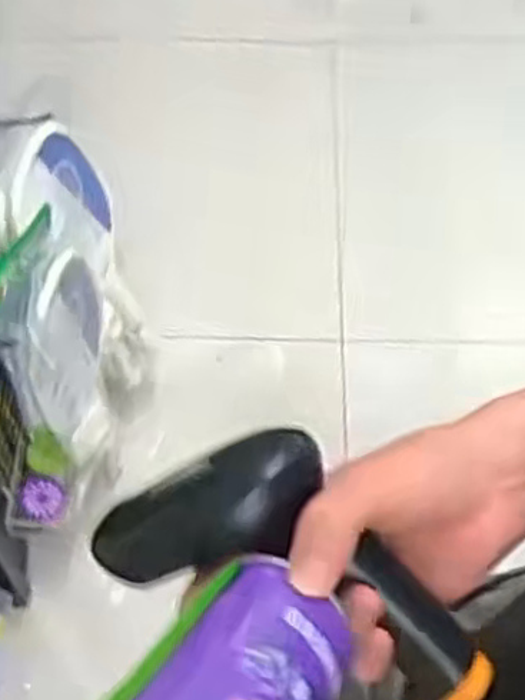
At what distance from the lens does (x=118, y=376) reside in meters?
1.42

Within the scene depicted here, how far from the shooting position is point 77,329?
1.20 meters

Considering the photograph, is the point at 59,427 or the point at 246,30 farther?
the point at 246,30

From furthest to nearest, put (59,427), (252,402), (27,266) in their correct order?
1. (252,402)
2. (59,427)
3. (27,266)

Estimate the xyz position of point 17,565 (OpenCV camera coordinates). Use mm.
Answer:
(-356, 313, 1312)

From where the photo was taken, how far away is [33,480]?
1.30m

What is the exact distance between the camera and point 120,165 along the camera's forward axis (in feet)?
7.29

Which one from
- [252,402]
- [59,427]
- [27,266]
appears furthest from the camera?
[252,402]

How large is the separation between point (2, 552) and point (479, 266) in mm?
1285

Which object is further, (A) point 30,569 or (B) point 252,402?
(B) point 252,402

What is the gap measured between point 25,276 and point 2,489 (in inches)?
13.99

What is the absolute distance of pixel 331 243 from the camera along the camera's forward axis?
1949 mm

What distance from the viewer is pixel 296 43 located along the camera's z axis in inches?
85.89

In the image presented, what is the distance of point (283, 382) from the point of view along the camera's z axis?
1730 millimetres

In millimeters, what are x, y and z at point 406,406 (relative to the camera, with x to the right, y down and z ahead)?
(259, 104, 1695)

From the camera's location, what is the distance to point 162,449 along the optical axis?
175.0cm

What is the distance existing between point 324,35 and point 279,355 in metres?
0.86

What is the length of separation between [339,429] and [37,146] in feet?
2.65

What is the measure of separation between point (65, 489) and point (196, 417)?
0.45m

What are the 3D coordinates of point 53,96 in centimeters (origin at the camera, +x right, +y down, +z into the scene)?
(-50.0, -60.1, 224.8)

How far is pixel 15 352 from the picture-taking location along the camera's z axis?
1090 millimetres

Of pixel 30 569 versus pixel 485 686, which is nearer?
pixel 485 686

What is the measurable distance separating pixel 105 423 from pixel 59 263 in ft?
0.96
